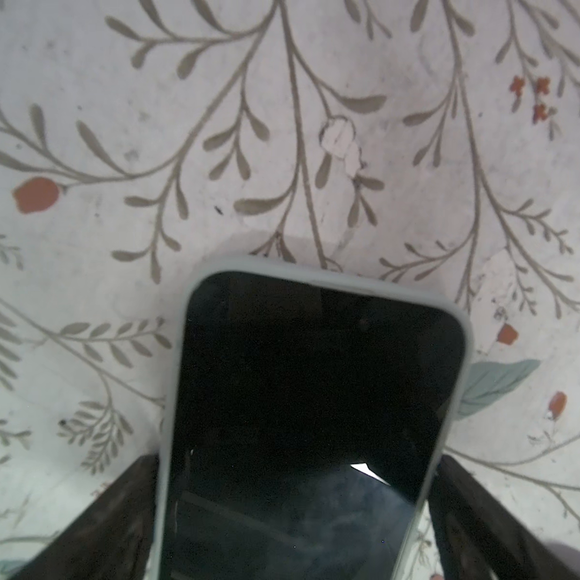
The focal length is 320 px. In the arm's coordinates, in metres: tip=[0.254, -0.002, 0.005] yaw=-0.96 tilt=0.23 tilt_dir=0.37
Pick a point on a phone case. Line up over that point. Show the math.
Phone case: at (345, 282)
Where the gripper would land: (291, 475)
Error right in the image: about 0.014 m
Error up in the image: about 0.053 m
Image right, in the arm's axes = (cos(yaw), sin(yaw)) = (cos(-0.96), sin(-0.96)) = (0.574, -0.819)
Image up, in the arm's axes = (-sin(yaw), cos(yaw)) = (0.819, 0.574)
Move = error right * image right + error up * image up = 0.014 * (0.574, -0.819) + 0.053 * (0.819, 0.574) = (0.051, 0.019) m
Target = tip + move = (0.254, -0.002) + (0.051, 0.019) = (0.305, 0.017) m
Distance to move = sqrt(0.051^2 + 0.019^2) = 0.054 m
Lined up already (within 0.02 m)? 0.054 >= 0.02, so no
